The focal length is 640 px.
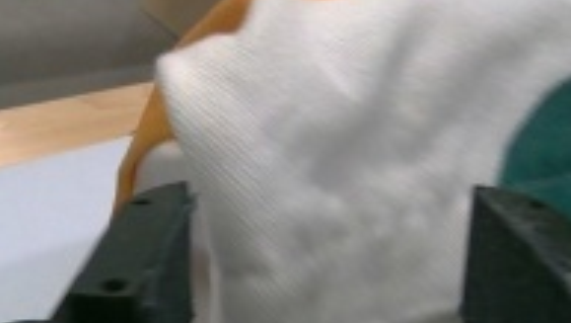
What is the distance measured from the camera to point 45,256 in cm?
33.4

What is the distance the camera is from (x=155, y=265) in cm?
8.3

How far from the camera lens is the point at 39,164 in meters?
0.40

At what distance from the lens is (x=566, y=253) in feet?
0.27

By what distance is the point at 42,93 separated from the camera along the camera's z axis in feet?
5.84

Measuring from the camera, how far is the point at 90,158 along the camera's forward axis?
0.41 m
